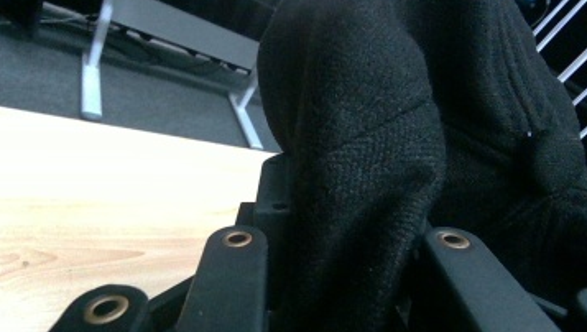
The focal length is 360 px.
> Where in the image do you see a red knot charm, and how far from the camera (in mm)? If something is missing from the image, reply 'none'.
none
> For this photo, is pixel x=120, y=219 or pixel x=328, y=255 closer to the camera?
Looks like pixel x=328, y=255.
